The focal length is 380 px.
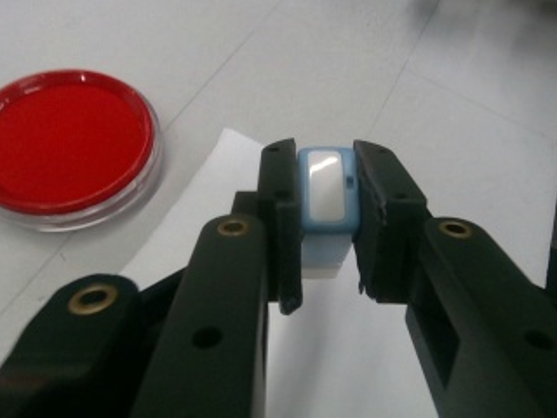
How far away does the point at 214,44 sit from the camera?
223 mm

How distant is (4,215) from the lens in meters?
0.151

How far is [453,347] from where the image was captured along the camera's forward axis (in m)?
0.072

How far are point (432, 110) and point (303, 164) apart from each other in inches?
5.80

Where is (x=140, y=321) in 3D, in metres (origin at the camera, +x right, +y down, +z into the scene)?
(-0.024, 0.019, 0.066)

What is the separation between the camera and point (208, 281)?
6.5 centimetres

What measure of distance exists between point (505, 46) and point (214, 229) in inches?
10.84

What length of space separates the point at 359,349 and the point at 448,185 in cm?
10.0

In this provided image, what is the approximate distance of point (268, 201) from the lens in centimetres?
8.7

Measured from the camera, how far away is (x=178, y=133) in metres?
0.191

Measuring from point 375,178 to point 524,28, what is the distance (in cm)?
27.1

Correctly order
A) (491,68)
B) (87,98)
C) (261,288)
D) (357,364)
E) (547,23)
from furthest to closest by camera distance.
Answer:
1. (547,23)
2. (491,68)
3. (87,98)
4. (357,364)
5. (261,288)

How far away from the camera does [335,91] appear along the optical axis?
0.217m

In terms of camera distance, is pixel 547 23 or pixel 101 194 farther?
pixel 547 23

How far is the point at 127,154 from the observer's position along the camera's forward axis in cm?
16.7

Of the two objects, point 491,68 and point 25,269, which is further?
point 491,68

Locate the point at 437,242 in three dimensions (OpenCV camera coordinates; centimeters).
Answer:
(3.2, 0.7, 7.4)
